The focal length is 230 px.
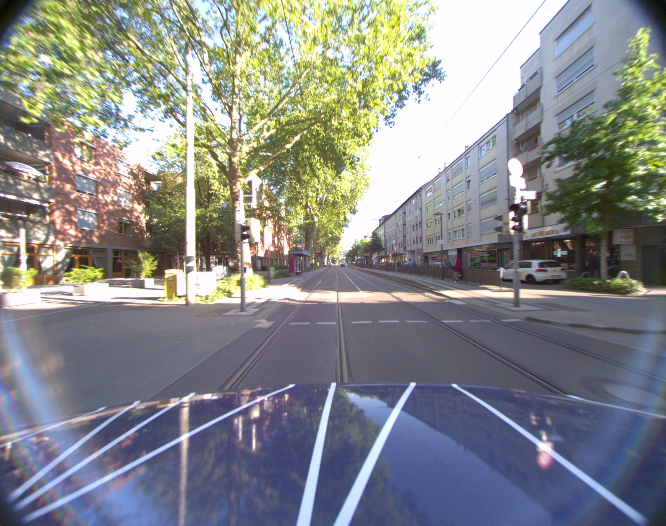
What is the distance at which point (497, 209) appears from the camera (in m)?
23.6

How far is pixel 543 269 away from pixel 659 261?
4670mm

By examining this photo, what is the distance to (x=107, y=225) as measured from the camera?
74.1 feet

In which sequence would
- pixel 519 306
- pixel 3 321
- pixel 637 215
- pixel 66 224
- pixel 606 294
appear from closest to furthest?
1. pixel 519 306
2. pixel 3 321
3. pixel 606 294
4. pixel 637 215
5. pixel 66 224

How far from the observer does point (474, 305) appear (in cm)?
836

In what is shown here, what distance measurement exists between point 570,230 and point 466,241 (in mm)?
17421

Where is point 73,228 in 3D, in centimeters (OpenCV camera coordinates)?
(-2154, -283, 1965)

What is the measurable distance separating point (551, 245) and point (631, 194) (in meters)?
9.42

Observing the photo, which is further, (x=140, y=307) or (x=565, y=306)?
(x=140, y=307)

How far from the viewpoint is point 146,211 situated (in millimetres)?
23027

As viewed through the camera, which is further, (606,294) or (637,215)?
(637,215)

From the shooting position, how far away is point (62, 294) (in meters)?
13.3

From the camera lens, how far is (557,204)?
10.8 meters

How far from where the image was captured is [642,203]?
9.25 metres

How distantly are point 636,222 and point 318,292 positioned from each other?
15908mm

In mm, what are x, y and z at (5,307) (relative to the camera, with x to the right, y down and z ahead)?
(-12708, 1727, 9175)

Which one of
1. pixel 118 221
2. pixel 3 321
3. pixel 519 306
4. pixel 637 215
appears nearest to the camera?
pixel 519 306

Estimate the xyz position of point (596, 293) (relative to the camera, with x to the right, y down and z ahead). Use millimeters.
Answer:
(11661, 1345, 10304)

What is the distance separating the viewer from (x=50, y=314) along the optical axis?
28.5 feet

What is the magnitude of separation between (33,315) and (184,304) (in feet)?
15.7

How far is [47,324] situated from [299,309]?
25.2ft

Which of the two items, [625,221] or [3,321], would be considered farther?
[625,221]

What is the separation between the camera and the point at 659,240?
12097 mm
